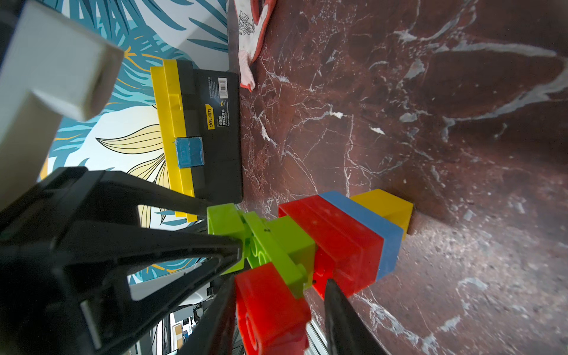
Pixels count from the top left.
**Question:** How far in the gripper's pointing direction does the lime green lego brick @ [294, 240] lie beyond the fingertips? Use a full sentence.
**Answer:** The forward offset of the lime green lego brick @ [294, 240] from the gripper's fingertips along the tool axis is 2.4 centimetres.

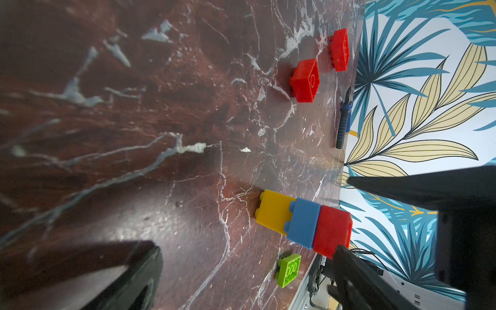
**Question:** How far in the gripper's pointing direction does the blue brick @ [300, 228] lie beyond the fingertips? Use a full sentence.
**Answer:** The forward offset of the blue brick @ [300, 228] from the gripper's fingertips along the tool axis is 3.2 centimetres.

